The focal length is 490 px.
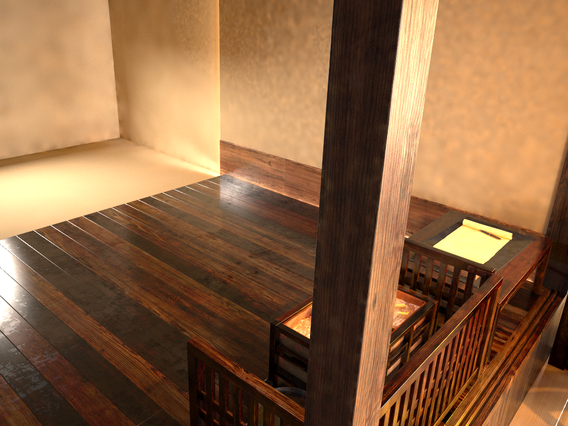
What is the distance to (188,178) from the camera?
4.59m

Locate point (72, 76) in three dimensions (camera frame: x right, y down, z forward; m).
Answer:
(-2.21, -1.28, 5.12)

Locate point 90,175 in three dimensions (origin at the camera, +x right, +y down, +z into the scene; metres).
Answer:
(-1.78, -0.21, 4.53)

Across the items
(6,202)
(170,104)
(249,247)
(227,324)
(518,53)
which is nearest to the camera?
(227,324)

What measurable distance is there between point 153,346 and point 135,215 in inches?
61.6

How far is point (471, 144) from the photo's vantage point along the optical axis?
302cm

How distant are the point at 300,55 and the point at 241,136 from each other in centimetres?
99

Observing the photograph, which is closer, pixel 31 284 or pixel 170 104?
pixel 31 284

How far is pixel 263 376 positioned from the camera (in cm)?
213

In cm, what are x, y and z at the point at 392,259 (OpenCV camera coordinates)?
(18, 10, 83)

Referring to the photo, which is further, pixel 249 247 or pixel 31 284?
pixel 249 247

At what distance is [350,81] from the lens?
0.71 meters

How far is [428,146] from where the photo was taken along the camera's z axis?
320cm

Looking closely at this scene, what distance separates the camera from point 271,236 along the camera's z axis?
3.42 m

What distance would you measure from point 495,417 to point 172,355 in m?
1.43

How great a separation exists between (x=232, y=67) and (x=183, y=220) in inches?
56.9

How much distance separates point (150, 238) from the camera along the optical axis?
10.9 ft

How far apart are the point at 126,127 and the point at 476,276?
14.5 feet

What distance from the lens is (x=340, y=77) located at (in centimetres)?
72

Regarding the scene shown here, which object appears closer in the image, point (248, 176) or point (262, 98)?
point (262, 98)

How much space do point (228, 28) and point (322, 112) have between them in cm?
116

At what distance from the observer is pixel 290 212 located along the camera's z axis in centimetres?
382

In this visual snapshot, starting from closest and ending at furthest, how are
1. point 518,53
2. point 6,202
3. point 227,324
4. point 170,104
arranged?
point 227,324 → point 518,53 → point 6,202 → point 170,104
